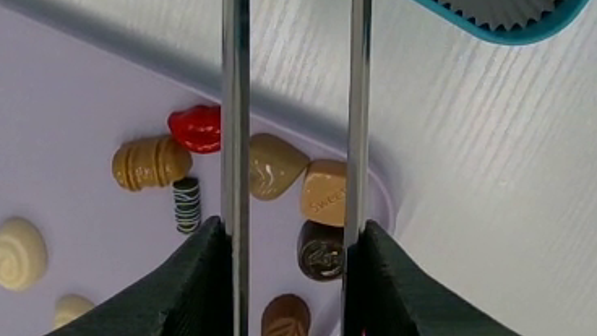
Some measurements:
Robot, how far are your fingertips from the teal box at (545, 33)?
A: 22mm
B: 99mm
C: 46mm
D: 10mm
B
